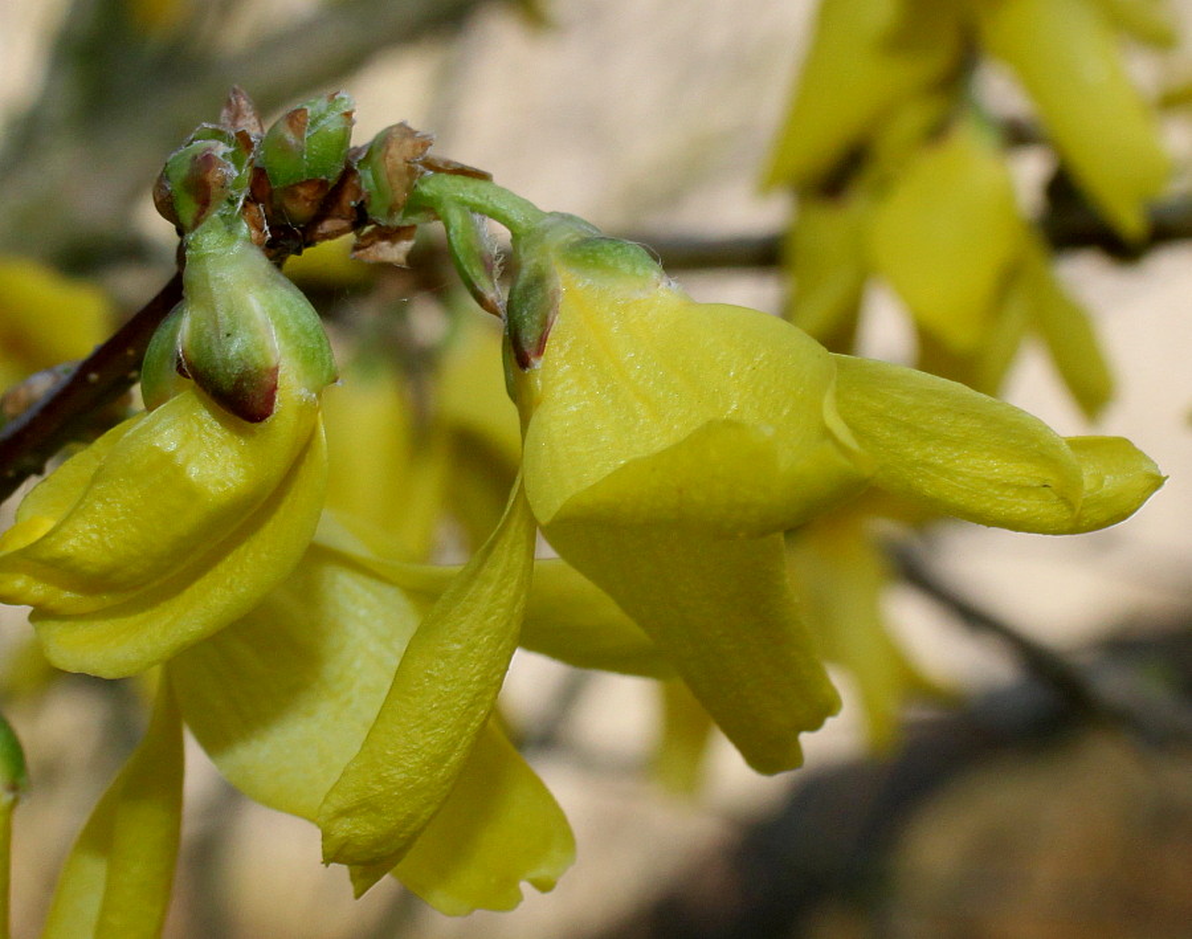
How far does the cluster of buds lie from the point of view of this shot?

66 mm

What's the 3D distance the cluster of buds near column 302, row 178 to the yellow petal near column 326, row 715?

20 mm

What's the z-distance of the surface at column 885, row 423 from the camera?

62 mm

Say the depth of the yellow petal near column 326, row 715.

70 mm

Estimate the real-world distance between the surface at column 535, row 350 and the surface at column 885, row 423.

12 mm

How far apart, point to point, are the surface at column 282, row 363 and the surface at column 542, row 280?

9 mm

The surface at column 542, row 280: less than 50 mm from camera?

nope

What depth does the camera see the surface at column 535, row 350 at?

65 mm

